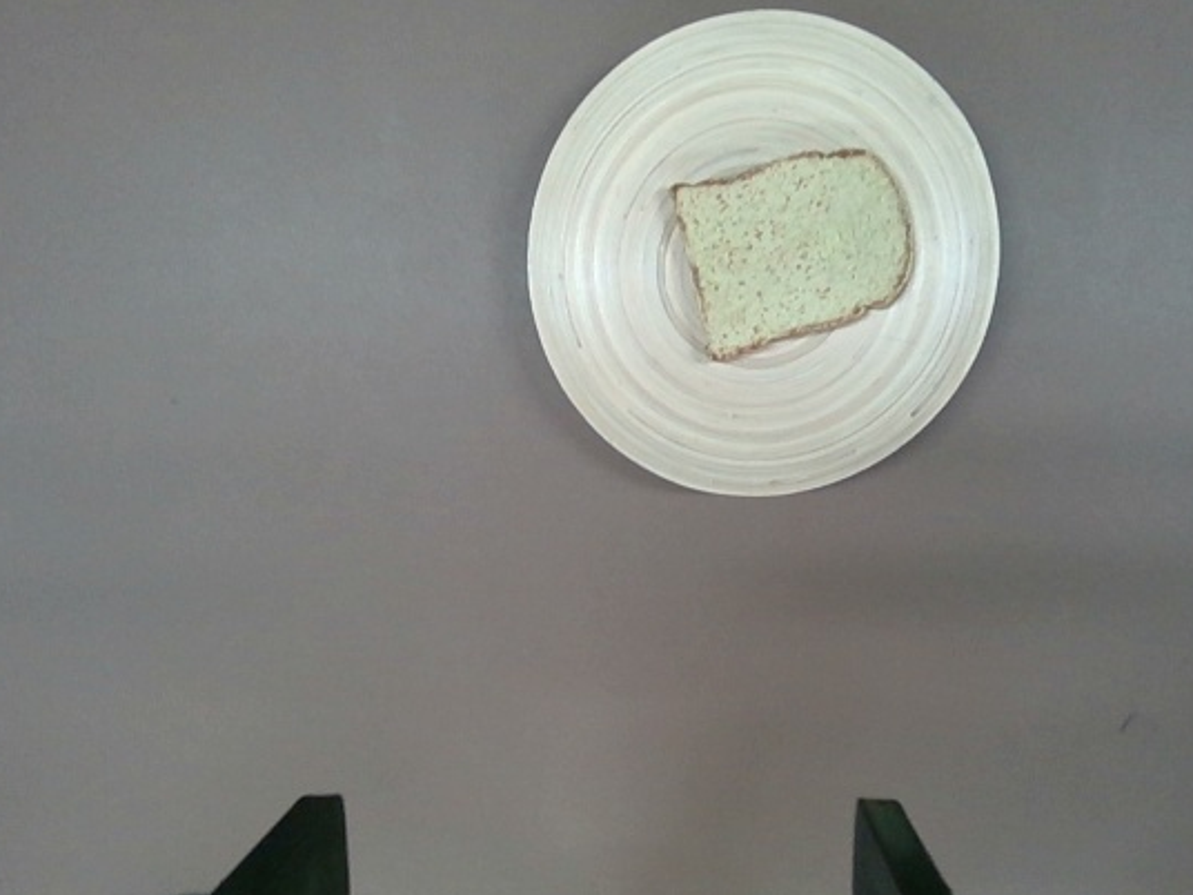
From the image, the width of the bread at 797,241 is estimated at 14 cm.
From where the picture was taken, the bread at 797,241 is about 56 cm away.
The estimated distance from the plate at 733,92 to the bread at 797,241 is 10 cm.
